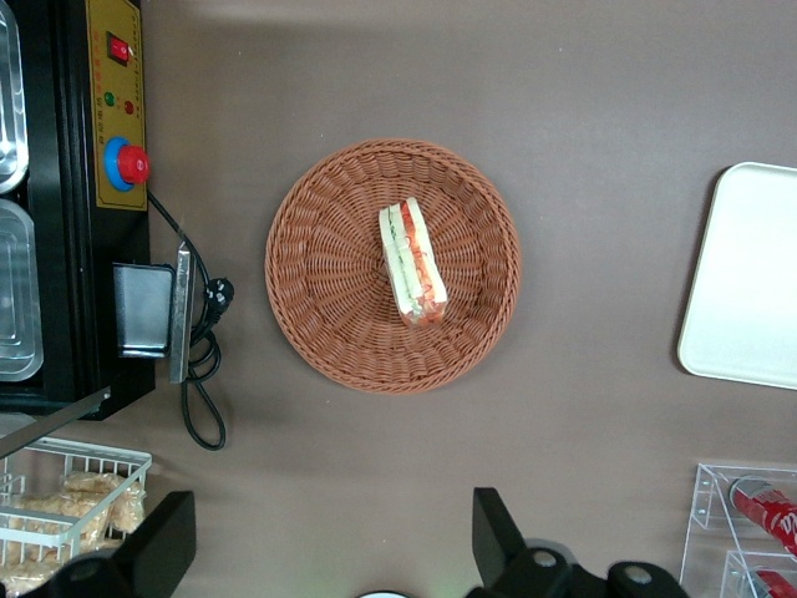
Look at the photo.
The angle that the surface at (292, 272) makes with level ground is 52°.
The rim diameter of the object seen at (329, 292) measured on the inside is 0.271 metres.
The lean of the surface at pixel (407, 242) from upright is 49°.
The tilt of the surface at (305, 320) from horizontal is 54°.
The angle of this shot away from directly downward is 8°.
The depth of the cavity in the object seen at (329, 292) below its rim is 0.039 metres.
